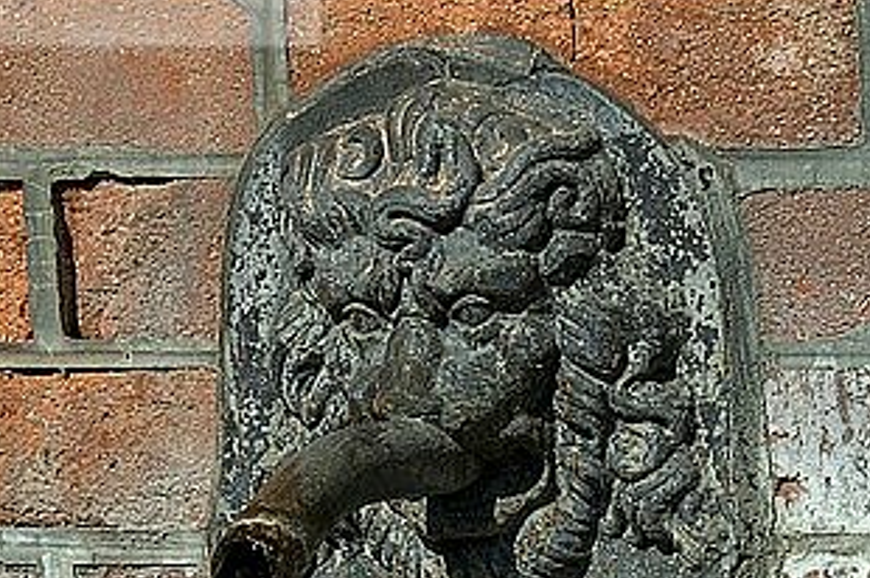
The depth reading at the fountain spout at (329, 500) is 1.6 m.
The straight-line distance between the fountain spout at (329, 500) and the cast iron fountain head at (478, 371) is 0.1 m.
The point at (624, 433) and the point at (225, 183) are 0.2 m apart.
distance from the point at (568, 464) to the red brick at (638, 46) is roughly 0.2 m
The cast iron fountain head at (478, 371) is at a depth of 1.7 m.
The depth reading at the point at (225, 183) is 1.8 m.
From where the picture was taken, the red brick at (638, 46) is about 1.7 m away.
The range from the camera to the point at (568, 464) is 1.7 m.
